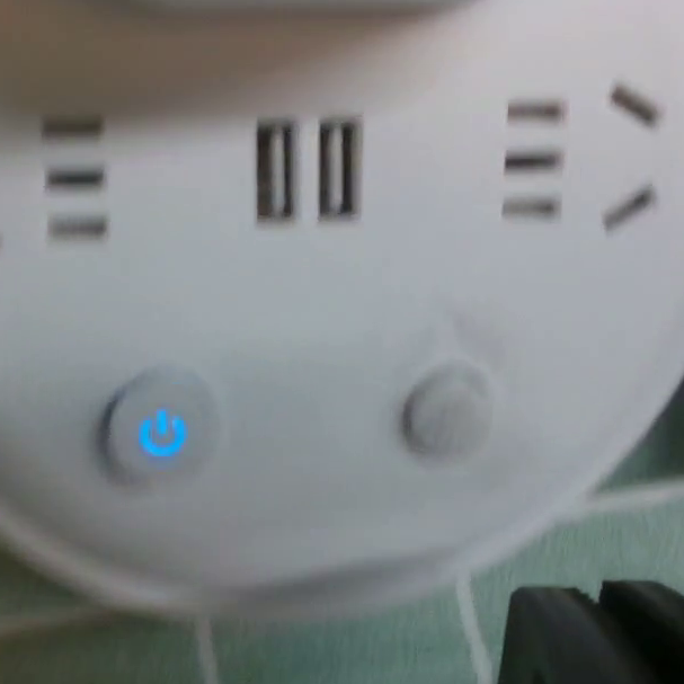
Find the true width of the button at (x=159, y=431). Answer in mm.
about 16 mm
Estimate how far from the lens the button at (x=159, y=431) is. Answer in mm.
about 142 mm
